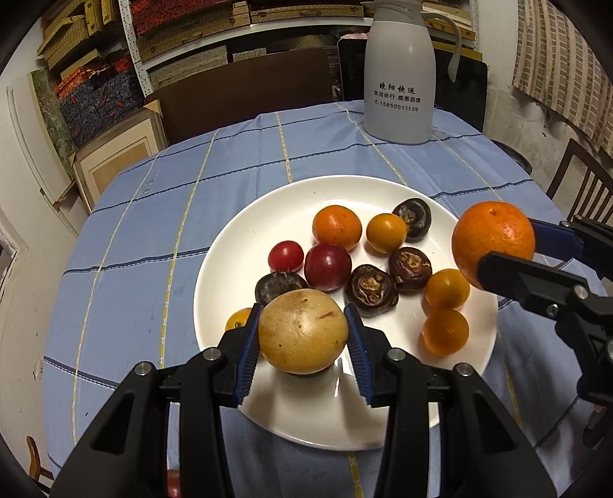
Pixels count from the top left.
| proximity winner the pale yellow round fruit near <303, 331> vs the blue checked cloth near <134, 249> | pale yellow round fruit |
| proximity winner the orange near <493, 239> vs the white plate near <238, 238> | orange |
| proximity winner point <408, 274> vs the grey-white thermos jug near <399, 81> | point <408, 274> |
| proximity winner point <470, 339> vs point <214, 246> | point <470, 339> |
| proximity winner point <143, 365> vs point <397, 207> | point <143, 365> |
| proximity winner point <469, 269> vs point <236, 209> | point <469, 269> |
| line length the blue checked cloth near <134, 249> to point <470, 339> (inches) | 15.9 |
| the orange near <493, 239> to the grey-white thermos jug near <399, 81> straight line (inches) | 13.9 |
